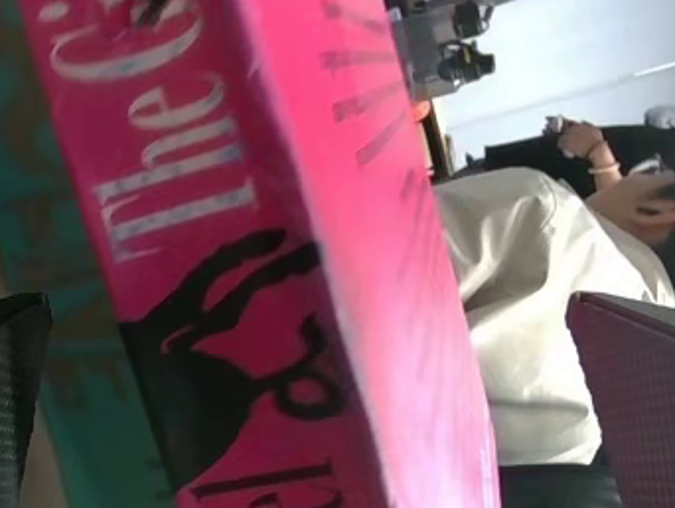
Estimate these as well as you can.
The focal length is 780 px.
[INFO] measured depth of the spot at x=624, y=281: 92.0 cm
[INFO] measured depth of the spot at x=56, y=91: 8.3 cm
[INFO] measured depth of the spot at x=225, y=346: 8.4 cm
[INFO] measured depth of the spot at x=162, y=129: 8.0 cm
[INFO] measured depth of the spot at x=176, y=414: 8.7 cm
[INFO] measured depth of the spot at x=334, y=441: 8.5 cm
